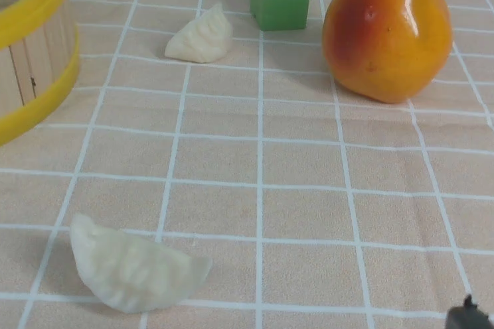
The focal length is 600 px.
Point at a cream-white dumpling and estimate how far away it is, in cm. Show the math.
Pixel: (137, 272)
Edge pixels: (73, 252), (191, 294)
Apparent size = √((191 - 73)² + (294 - 252)²) = 125 px
True size ≈ 5.3 cm
Depth = focal length · true size / apparent size = 600 · 5.3 / 125 = 25.4 cm
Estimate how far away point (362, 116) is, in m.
0.384
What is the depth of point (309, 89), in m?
0.402
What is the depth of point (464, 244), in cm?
30.7
